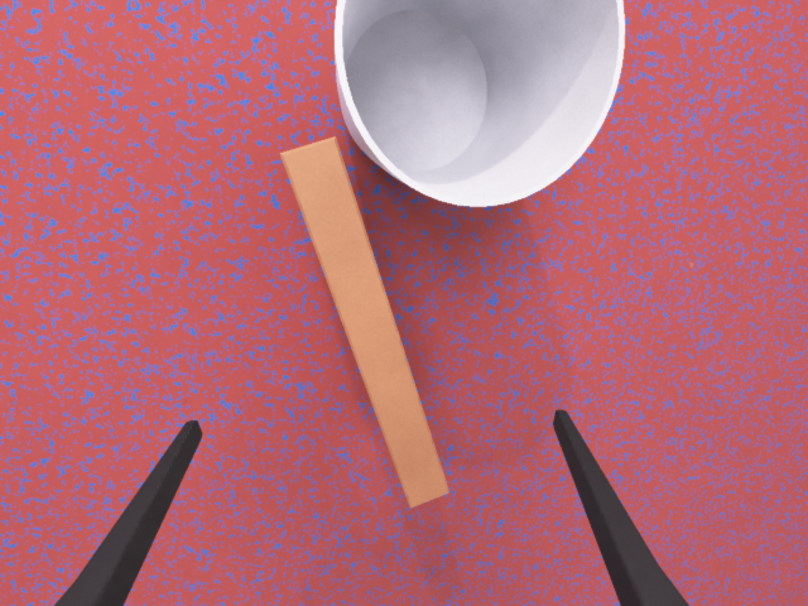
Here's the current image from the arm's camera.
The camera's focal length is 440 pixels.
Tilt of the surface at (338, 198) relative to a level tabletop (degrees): 0
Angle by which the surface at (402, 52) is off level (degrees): 0
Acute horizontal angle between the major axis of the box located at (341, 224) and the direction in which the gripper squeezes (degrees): 76
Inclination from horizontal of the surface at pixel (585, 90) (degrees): 86
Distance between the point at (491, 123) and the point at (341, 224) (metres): 0.087
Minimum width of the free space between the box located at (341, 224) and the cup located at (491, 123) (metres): 0.005
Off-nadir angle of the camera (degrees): 21
